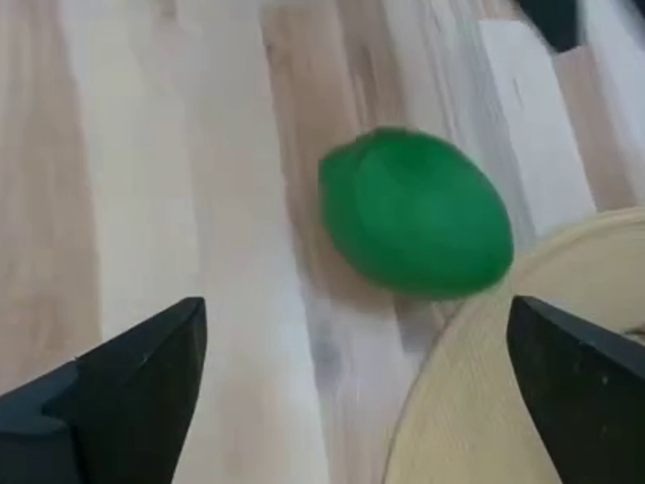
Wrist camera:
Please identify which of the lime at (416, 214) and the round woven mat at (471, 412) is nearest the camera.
the lime
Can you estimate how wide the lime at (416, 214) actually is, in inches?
3 in
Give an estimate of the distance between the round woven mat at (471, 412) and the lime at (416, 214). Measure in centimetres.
10 cm
